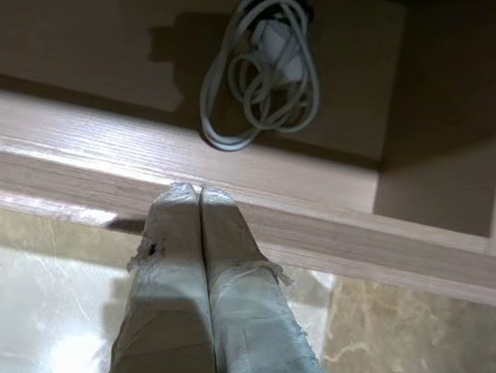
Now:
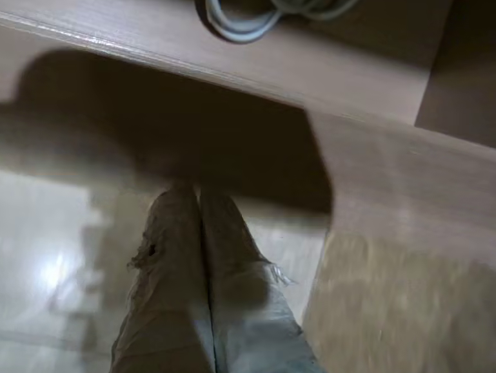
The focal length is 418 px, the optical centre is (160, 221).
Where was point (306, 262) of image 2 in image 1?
[313, 333]
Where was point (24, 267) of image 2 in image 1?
[56, 344]
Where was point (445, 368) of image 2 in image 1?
out of view
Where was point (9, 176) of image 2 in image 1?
[46, 262]
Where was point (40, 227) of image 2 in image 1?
[71, 306]
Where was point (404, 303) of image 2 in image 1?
[399, 367]
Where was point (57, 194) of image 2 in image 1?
[86, 277]
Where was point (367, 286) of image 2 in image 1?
[367, 354]
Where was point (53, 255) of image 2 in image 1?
[83, 333]
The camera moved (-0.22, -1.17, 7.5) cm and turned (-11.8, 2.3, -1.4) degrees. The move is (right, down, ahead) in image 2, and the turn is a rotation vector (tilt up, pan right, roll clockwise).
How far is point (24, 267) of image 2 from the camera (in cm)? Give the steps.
In image 1: (56, 344)
Lens distortion: small
Corrected for the turn = (56, 344) rotated by (11.8, -2.3, 1.4) degrees = (40, 253)
Parallax in x = 40 - 24 = 16 px
Pixels from centre = 40 - 160 = -120 px
Depth = (focal length · move right - pixels from centre · move ahead) / parallax = (418 · (-0.22) - (-120) · 7.5) / 16 = (-91.96 - (-900)) / 16 = 808.04 / 16 = 50.5 cm
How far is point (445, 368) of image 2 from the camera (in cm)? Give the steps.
In image 1: out of view, so can't triangulate
Estimated depth ≈ 35.5 cm
